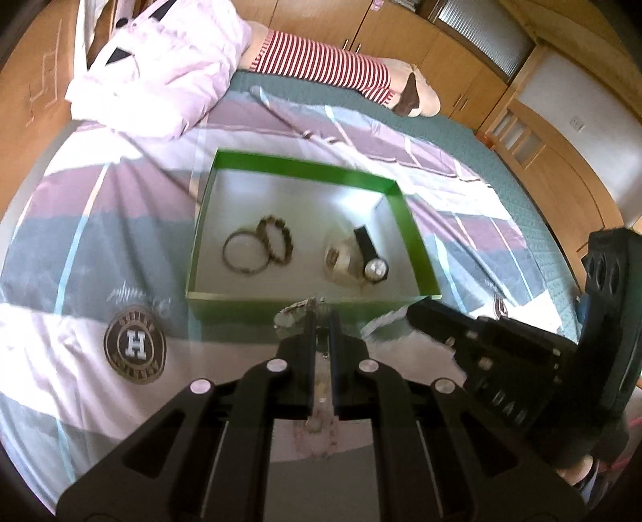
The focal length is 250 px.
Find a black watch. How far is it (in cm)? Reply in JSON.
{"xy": [375, 267], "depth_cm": 30.4}
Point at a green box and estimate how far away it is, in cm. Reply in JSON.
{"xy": [208, 307], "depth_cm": 20.2}
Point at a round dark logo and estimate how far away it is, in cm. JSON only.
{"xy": [135, 341], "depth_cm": 19.5}
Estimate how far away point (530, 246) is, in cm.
65.6
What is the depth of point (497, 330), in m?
0.125
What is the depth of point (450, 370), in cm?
29.7
